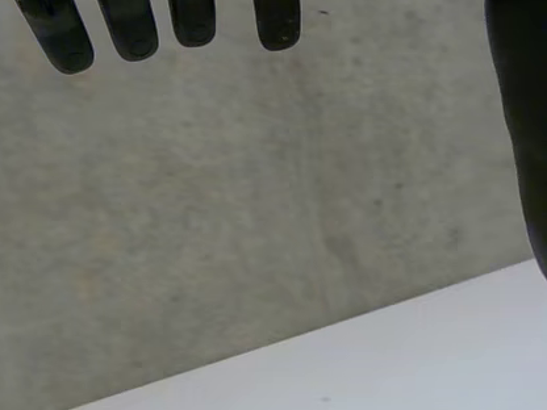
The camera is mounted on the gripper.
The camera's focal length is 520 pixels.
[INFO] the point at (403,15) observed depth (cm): 71.8
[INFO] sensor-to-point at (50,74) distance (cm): 62.7
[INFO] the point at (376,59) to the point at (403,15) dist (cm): 7.5
